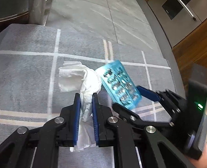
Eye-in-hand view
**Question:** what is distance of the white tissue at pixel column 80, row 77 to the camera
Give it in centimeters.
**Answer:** Approximately 14.1 cm

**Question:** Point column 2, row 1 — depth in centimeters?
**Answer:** Approximately 19.1 cm

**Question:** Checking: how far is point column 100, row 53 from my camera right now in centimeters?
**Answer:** Approximately 26.9 cm

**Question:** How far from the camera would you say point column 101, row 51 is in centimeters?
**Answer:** Approximately 27.3 cm

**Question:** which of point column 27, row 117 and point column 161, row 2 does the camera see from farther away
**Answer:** Point column 161, row 2

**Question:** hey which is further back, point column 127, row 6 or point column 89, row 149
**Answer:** Point column 127, row 6

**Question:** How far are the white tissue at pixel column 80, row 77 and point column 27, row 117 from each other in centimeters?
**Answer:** Approximately 11.2 cm

